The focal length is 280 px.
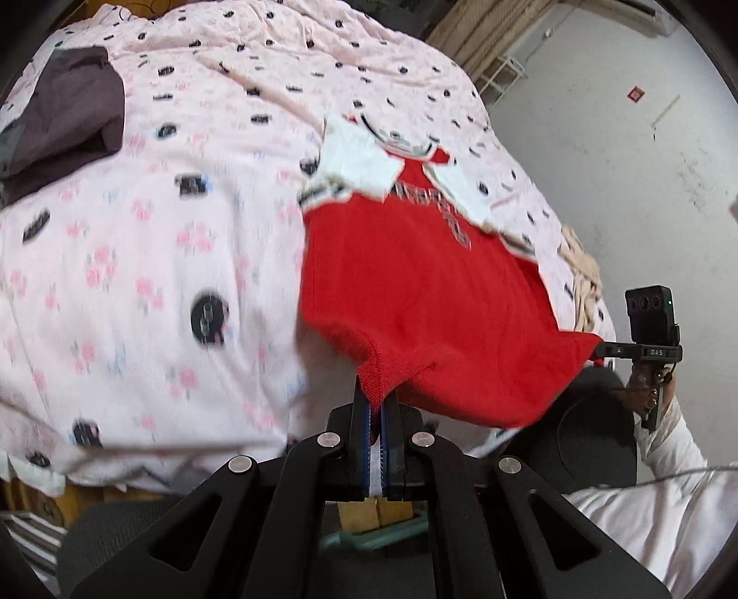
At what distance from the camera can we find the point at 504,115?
5.262 ft

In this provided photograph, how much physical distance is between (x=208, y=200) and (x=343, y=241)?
0.365ft

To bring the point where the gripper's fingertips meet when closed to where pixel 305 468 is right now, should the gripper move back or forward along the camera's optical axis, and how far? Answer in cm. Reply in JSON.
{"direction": "back", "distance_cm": 6.7}

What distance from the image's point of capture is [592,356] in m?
0.28

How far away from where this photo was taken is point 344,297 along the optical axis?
188 millimetres

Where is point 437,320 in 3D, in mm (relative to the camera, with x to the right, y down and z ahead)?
(54, 8, 222)

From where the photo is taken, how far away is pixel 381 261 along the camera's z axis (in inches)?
8.72

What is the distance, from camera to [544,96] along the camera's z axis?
1.23m

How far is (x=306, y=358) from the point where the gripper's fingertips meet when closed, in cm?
5.2

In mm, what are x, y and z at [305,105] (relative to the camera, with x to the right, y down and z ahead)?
(-97, -316, 345)

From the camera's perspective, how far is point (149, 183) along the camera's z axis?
16.1 cm

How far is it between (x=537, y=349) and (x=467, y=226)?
0.17 m

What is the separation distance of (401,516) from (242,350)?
0.71 m

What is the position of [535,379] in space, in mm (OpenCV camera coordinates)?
(163, 68, 238)

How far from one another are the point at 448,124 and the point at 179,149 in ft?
2.17

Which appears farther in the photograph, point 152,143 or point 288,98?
point 288,98

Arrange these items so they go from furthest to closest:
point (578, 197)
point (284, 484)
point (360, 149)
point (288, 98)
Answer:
point (578, 197) > point (288, 98) > point (360, 149) > point (284, 484)

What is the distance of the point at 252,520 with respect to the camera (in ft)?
0.17

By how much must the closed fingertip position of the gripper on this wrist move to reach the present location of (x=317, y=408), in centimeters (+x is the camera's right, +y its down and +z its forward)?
(-3.2, 2.7, 3.9)

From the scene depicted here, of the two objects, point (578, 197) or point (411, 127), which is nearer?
point (411, 127)

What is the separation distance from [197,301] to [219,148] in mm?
176

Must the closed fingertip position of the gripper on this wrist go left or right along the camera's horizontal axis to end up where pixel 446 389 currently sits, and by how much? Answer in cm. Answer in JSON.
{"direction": "right", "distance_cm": 4.3}

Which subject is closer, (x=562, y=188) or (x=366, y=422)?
(x=366, y=422)

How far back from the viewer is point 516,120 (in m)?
1.51

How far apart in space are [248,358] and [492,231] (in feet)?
1.09

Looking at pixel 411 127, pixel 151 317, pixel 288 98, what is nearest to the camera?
pixel 151 317

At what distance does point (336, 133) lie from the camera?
0.29 m
